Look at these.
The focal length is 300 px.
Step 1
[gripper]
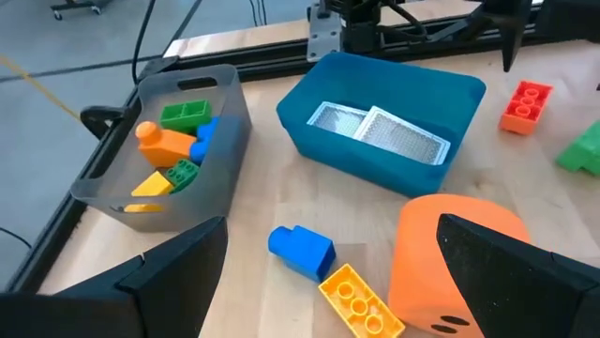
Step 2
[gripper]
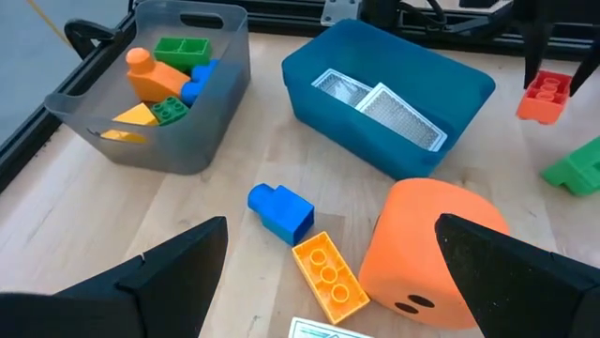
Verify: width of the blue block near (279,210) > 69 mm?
No
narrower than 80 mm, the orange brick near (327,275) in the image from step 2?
Yes
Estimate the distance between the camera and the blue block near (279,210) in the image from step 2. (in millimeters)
257
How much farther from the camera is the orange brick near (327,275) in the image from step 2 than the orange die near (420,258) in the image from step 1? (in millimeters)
49
